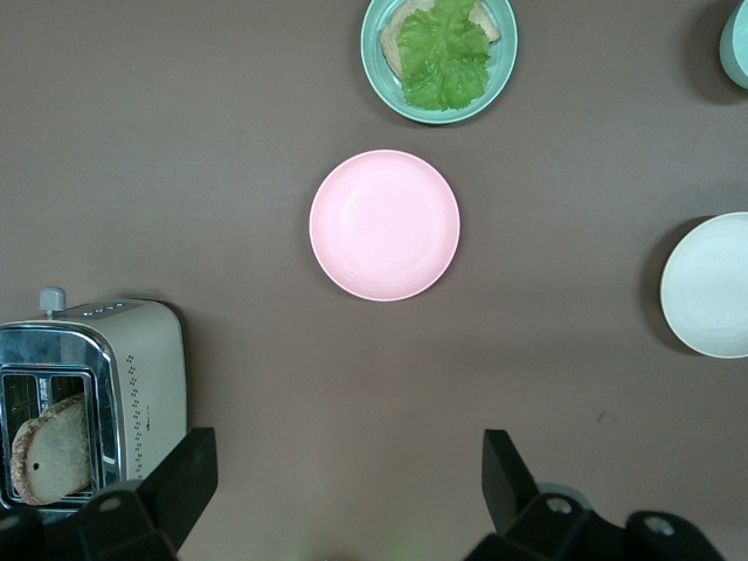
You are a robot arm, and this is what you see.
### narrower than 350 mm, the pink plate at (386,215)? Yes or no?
Yes.

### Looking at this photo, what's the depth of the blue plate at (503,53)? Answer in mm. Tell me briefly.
That's 577 mm.

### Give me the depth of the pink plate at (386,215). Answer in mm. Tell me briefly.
It's about 620 mm away.

